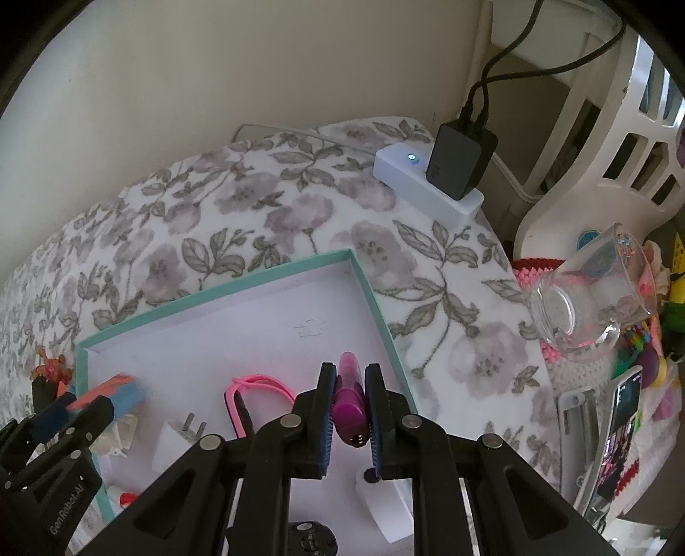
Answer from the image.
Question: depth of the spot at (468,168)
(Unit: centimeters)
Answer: 17.4 centimeters

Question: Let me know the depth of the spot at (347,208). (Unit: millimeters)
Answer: 242 millimeters

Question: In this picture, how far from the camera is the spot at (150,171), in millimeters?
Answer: 314 millimeters

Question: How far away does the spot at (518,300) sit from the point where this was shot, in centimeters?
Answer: 20.2 centimeters

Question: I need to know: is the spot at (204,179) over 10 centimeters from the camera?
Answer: Yes

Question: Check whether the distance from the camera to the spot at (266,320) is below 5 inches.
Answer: No

